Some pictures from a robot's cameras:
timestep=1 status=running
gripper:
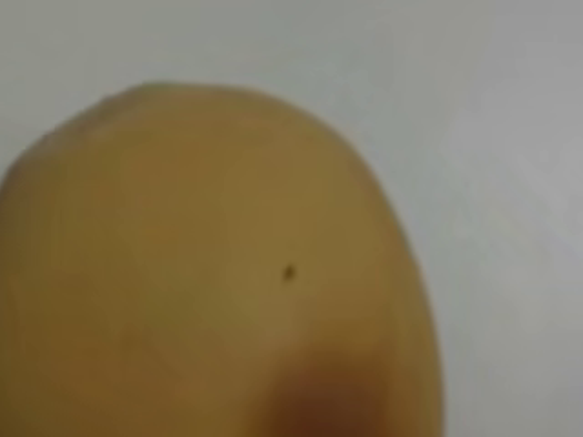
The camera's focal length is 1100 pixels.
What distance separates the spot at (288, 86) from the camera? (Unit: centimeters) 18.4 centimeters
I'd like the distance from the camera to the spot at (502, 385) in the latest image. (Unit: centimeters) 18.2 centimeters
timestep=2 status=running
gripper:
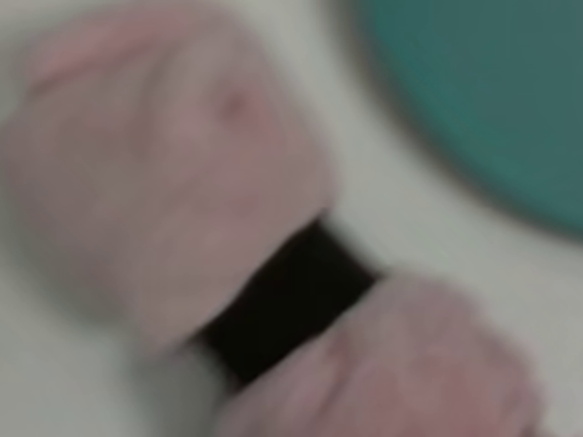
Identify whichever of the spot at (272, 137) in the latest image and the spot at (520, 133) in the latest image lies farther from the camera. the spot at (520, 133) in the latest image
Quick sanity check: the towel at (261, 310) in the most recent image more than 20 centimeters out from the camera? yes
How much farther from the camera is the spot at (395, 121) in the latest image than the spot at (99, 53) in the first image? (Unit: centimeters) 18.9 centimeters
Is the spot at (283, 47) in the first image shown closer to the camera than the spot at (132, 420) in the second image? yes
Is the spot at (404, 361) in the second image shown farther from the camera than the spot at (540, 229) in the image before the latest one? yes
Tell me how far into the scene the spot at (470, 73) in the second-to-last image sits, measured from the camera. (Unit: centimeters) 19.1 centimeters
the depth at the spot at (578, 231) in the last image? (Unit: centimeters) 36.1 centimeters
